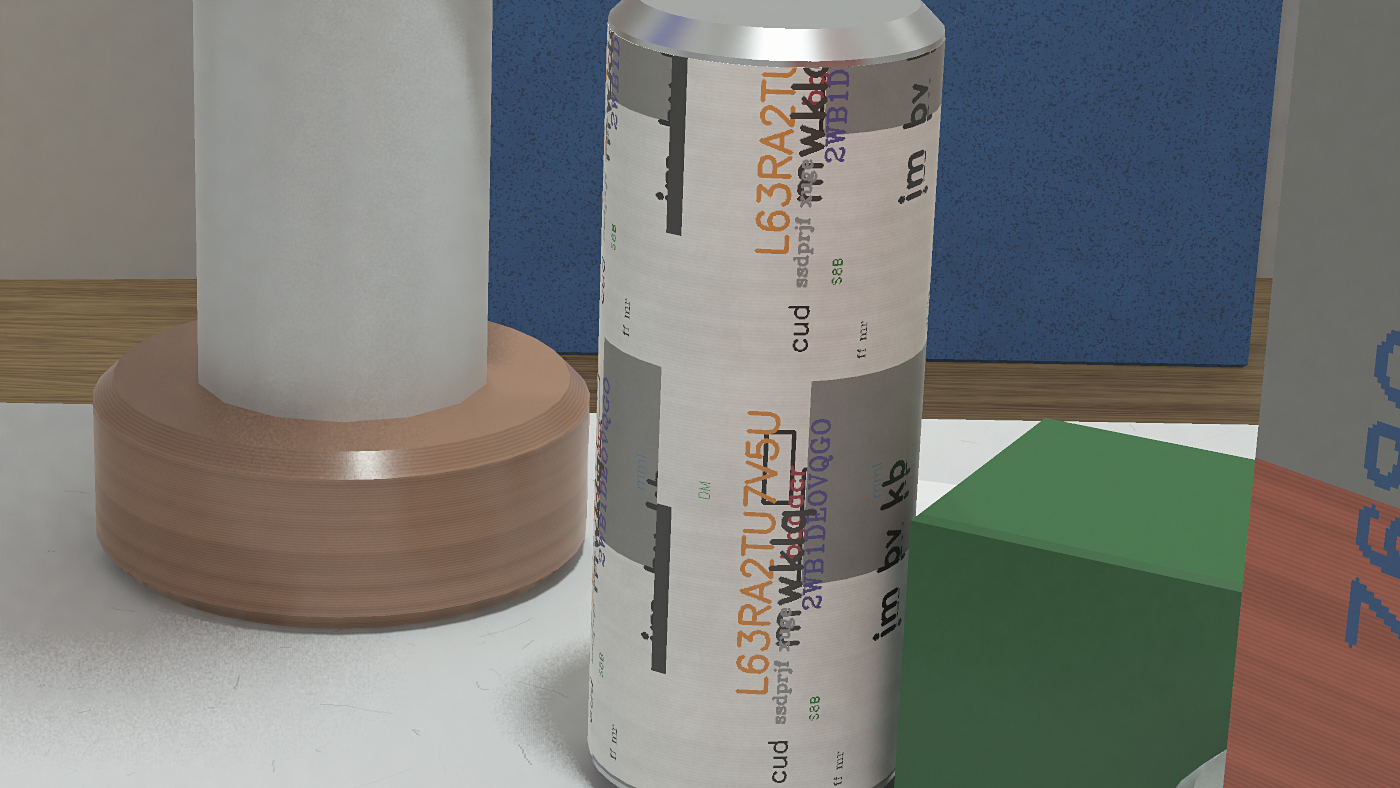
So how far away from us is the cube at (1074, 615) in this picture? ~51.7 cm.
please estimate depth for the spot at pixel (1052, 566) ~51.6 cm.
does the spot at pixel (316, 551) exceed 100 cm in distance from the camera No.
distance camera the spot at pixel (885, 461) ~52.6 cm.
what is distance of the spot at pixel (1019, 664) to the camera ~52.4 cm.
